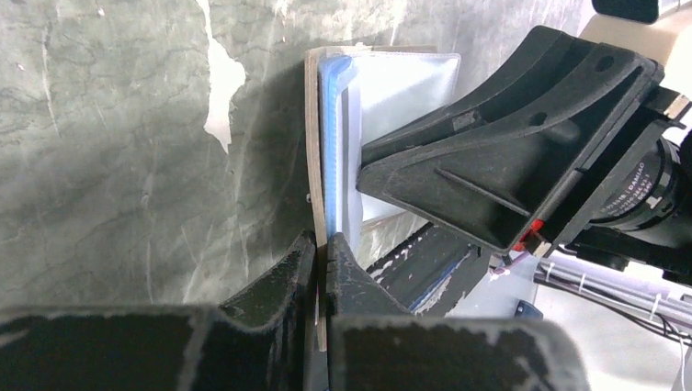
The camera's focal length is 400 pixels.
(1) Any idea how far the point at (519, 64) is from the point at (147, 7) (inches)? Leave out the unit.
Solution: 6.5
(2) If you measured straight from the point at (408, 251) to the point at (338, 11) with a ruler, what would you get (inches)? Leave out the unit.
Solution: 7.0
(3) What is the distance between the camera and the point at (519, 64) (inches)? Leave out the unit.
Solution: 7.7
(4) I need to know which of the point at (408, 251) and the point at (248, 17) is farther from the camera.
Solution: point at (408, 251)
(5) Which has the larger depth value, the point at (412, 252) or the point at (147, 7)?
Solution: point at (412, 252)
(6) Which one is less deep in the scene, the point at (62, 192) or the point at (338, 11)?
Solution: point at (62, 192)
